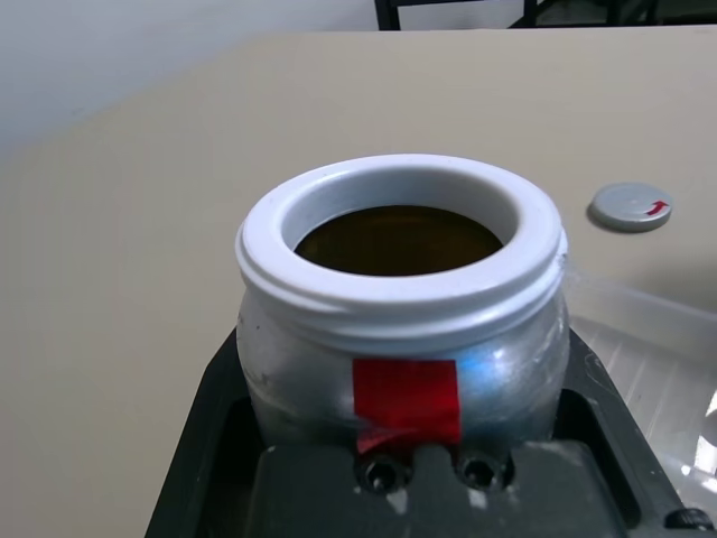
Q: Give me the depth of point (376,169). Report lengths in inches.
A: Close to 3.5 inches.
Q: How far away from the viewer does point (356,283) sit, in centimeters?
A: 6.3 centimeters from the camera.
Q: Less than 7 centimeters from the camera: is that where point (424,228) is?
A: no
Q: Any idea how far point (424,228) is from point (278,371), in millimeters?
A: Estimated: 43 millimeters.
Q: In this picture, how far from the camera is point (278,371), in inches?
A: 2.8 inches.
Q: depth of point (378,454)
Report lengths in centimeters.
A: It's roughly 6.3 centimeters from the lens.
